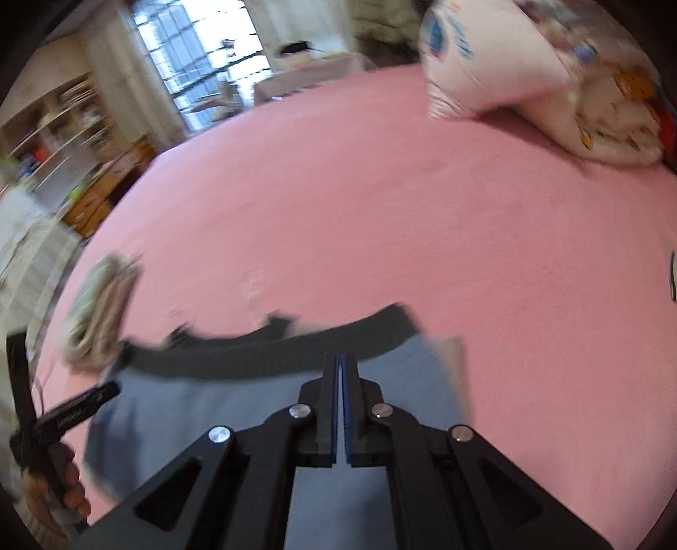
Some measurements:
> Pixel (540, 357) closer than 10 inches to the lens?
yes
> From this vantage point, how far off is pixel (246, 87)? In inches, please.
60.3
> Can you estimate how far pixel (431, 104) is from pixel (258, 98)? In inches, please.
46.1
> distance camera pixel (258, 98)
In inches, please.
45.6
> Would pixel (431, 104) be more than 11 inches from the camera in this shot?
yes
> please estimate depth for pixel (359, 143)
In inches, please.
17.8
